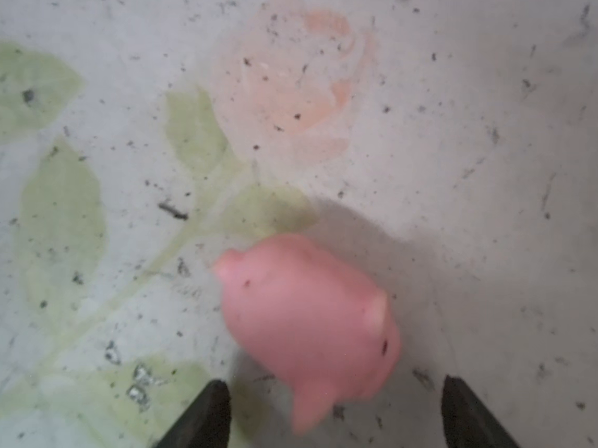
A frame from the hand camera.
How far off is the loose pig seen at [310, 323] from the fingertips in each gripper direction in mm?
To touch the loose pig seen at [310, 323], the robot must shift its gripper 5 mm left, 29 mm up and 3 mm back.
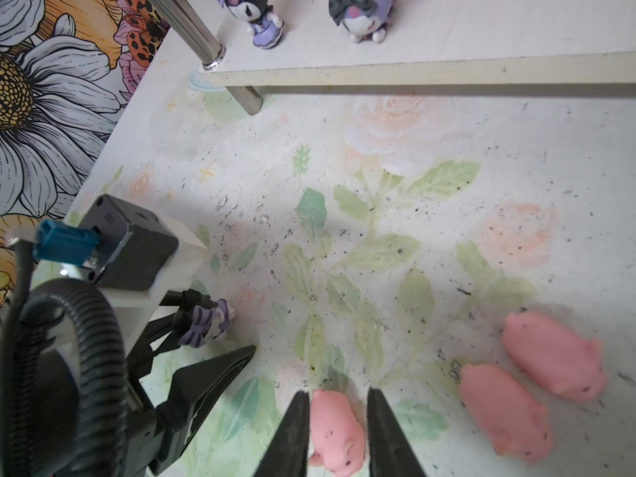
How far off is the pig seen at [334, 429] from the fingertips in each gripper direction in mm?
To touch the pig seen at [334, 429], the robot must shift its gripper 0 mm right, 77 mm down and 39 mm forward.
